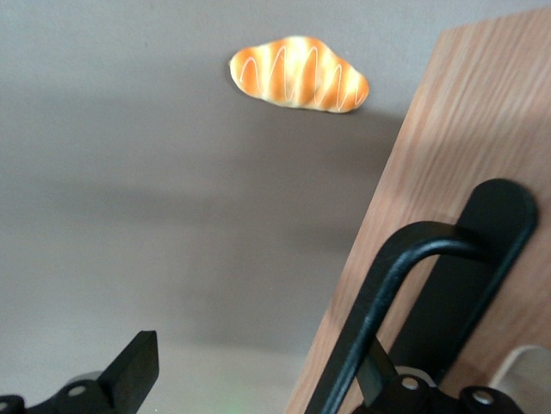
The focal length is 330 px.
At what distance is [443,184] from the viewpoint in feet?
0.491

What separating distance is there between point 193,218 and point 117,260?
4.19 inches

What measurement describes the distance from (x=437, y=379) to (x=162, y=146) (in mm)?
314

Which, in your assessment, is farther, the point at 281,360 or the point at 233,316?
the point at 281,360

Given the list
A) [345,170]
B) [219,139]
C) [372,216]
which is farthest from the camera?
[345,170]

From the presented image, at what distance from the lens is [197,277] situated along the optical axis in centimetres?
41.0

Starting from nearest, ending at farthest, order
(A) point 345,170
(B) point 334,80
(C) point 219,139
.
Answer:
(B) point 334,80 < (C) point 219,139 < (A) point 345,170

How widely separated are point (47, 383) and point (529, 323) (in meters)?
0.566

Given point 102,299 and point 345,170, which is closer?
point 345,170

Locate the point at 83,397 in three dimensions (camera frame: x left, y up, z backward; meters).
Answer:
(0.057, -0.055, -0.098)

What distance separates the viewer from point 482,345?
0.120 meters

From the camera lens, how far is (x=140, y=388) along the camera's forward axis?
129 mm

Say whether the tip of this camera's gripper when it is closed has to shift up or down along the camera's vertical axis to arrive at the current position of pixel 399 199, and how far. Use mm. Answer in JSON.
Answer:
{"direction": "up", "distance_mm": 59}

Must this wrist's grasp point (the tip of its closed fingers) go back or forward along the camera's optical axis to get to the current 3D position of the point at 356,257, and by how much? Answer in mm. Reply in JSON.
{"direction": "forward", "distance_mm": 46}

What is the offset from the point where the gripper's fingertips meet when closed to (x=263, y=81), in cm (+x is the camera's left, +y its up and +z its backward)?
(0.1, 17.1, -14.0)

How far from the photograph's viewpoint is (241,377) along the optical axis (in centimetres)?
48.1

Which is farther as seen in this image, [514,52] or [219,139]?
[219,139]

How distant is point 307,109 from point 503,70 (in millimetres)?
229

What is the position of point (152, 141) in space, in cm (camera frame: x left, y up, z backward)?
(13.0, 7.2, -34.4)

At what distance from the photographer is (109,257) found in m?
0.390

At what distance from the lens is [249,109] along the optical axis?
0.340 meters

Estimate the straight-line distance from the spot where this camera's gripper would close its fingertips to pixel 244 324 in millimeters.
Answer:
299

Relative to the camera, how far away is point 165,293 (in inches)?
16.35

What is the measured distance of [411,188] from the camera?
0.558 ft

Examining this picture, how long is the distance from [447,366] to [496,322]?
0.089 feet

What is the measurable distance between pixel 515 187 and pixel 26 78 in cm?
39.4

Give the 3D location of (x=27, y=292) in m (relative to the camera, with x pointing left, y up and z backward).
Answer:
(0.302, -0.097, -0.399)
